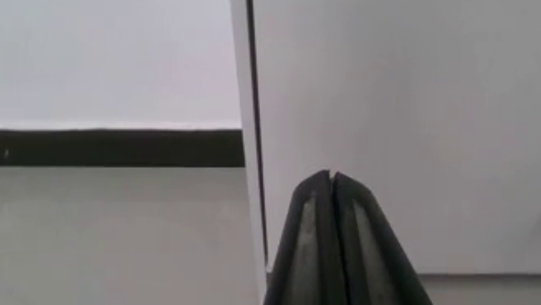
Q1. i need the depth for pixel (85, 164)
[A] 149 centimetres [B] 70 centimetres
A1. [B]

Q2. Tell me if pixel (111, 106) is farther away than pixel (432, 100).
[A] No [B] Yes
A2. [B]

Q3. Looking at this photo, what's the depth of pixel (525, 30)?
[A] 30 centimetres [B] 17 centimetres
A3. [A]

